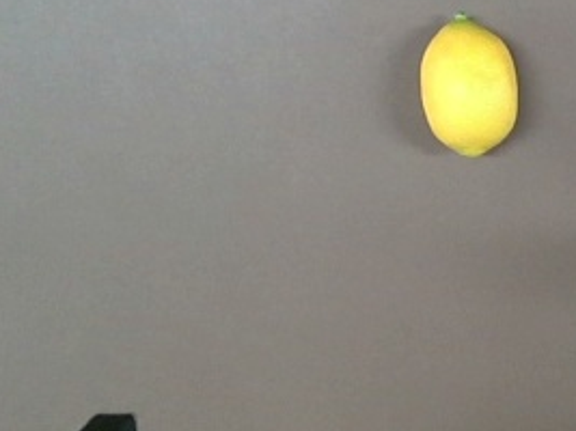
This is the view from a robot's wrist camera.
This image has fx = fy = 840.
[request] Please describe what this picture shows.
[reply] A yellow lemon lies near the upper right of a plain grey surface, and a small part of a black object is visible at the bottom left edge.
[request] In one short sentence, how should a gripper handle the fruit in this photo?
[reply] It should grasp the fruit gently around its middle to avoid bruising it or letting it roll away.
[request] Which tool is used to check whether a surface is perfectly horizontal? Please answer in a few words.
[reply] A spirit level
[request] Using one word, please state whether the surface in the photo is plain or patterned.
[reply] Plain
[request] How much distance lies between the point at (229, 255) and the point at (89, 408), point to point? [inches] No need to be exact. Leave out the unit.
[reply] 6
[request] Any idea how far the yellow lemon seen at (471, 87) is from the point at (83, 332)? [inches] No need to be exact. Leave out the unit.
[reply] 13
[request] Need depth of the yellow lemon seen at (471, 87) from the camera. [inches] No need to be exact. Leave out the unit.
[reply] 20
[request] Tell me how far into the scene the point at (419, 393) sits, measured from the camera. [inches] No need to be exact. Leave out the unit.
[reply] 24
